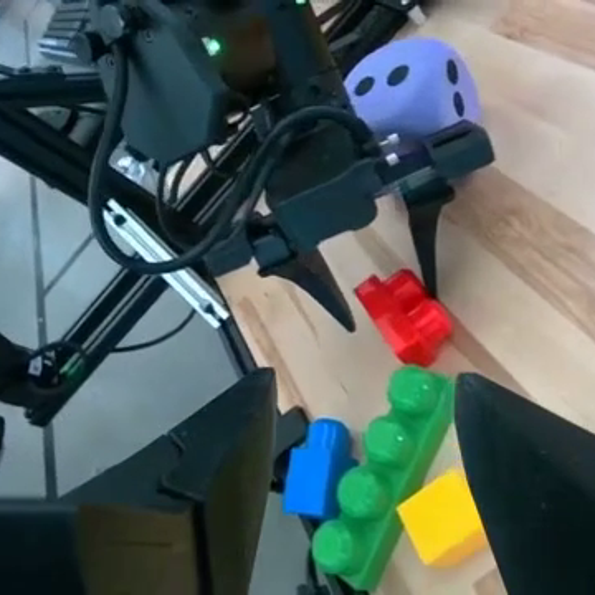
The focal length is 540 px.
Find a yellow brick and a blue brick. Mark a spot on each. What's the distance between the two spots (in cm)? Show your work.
Yellow brick: at (438, 516), depth: about 26.6 cm
Blue brick: at (316, 468), depth: about 32.1 cm
Gap across the image: about 6.1 cm
Depth gap = 32.1 - 26.6 = 5.5 cm
Distance = sqrt(gap across the image^2 + depth gap^2) = sqrt(6.1^2 + 5.5^2) = 8.2 cm
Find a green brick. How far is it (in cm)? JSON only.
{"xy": [385, 455], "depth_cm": 29.3}
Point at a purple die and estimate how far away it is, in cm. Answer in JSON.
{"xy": [412, 83], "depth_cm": 32.3}
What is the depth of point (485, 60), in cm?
42.2
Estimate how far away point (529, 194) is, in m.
0.35
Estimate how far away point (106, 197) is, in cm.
48.8
